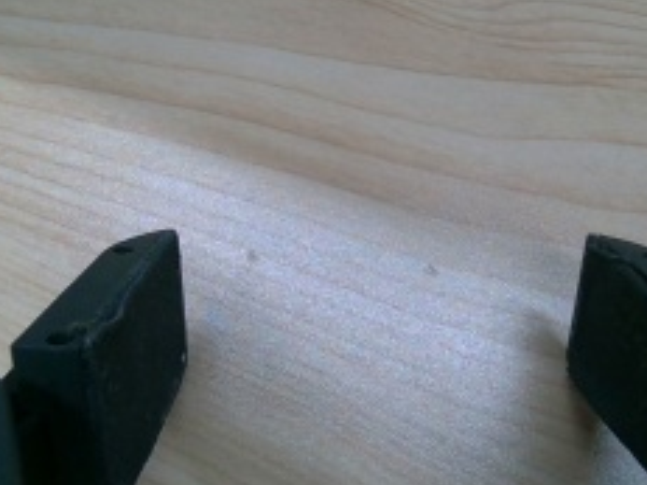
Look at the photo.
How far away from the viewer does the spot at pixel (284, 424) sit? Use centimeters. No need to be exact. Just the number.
10
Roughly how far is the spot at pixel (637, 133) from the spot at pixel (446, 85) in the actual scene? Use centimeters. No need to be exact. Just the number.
4
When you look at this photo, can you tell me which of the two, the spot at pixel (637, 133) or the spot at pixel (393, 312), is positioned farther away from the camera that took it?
spot at pixel (637, 133)
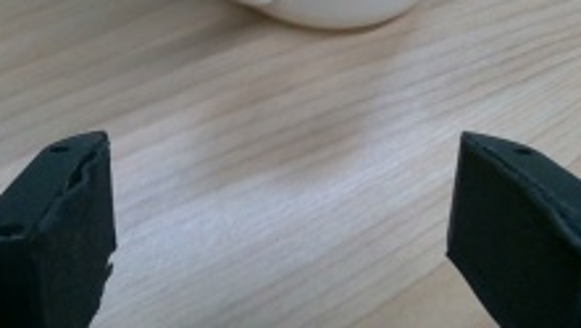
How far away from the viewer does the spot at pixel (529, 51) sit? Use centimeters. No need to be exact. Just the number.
19
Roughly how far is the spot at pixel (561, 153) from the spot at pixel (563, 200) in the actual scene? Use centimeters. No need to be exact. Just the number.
10
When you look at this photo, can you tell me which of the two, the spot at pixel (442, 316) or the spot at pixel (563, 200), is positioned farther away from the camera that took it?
spot at pixel (442, 316)
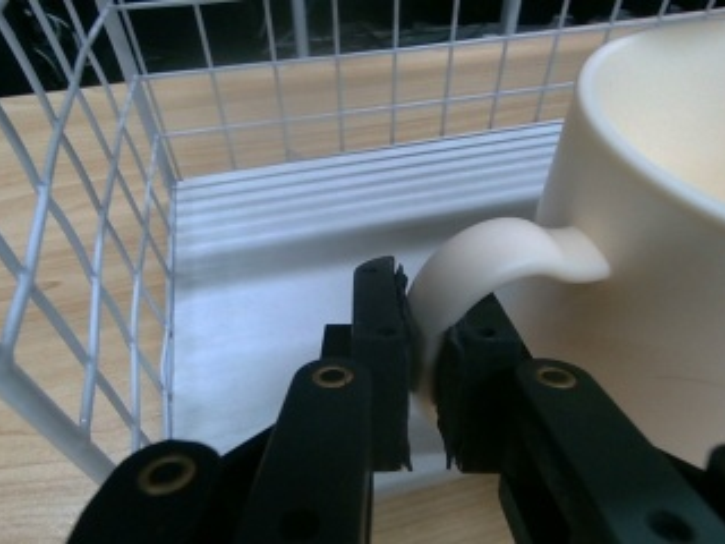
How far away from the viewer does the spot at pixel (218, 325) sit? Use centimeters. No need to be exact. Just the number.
17
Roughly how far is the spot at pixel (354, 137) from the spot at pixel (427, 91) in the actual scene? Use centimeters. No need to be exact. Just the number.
7
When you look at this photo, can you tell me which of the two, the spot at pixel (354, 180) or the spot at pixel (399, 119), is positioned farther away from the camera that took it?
spot at pixel (399, 119)
